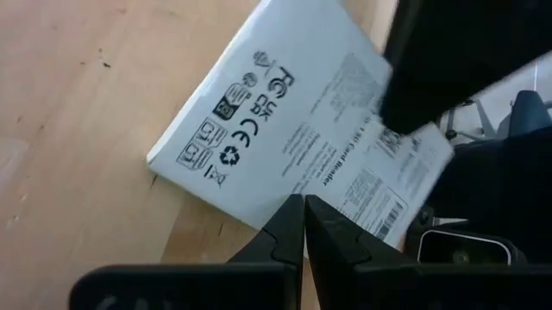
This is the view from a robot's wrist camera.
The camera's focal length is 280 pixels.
Looking at this photo, is the spot at pixel [215, 14] farther from the camera than the spot at pixel [13, 242]?
=> yes
Give the 3D distance separating the spot at pixel [216, 229] and the spot at pixel [83, 227].
=> 4.1 cm
Estimate how far from the lens the spot at pixel [358, 173] is.
=> 11.7 cm
I'd like the distance from the camera to the spot at pixel [83, 227].
=> 8.1 cm
Can you tell me whether the spot at pixel [19, 275] or the spot at pixel [216, 229] is closer to the camera?
=> the spot at pixel [19, 275]
What's the range from the camera to the spot at pixel [329, 251]?
=> 7.0 cm
The spot at pixel [13, 242] to the spot at pixel [329, 251], how far?
=> 8.2 cm
